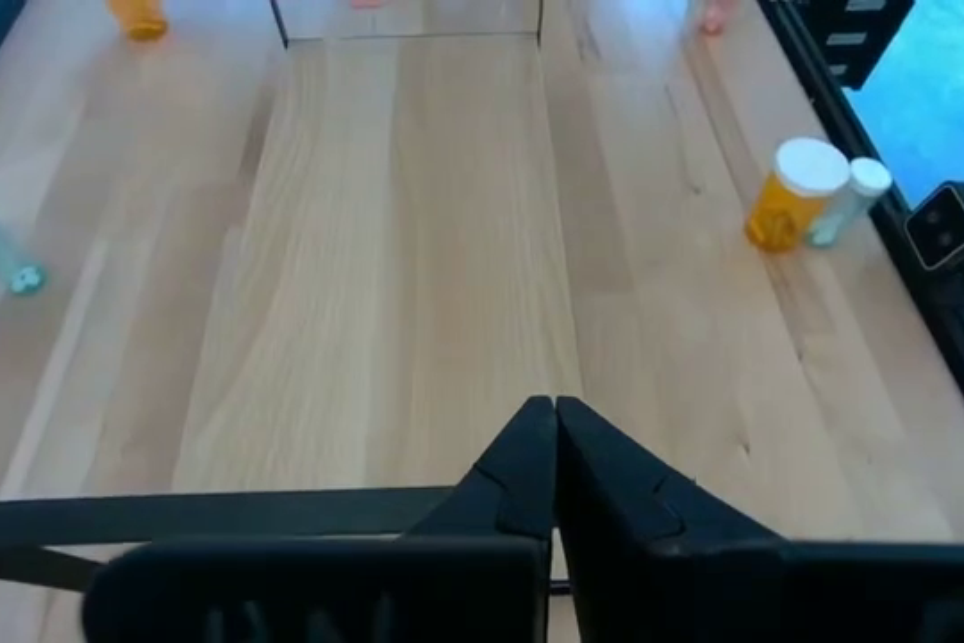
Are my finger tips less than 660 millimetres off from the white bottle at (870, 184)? Yes.
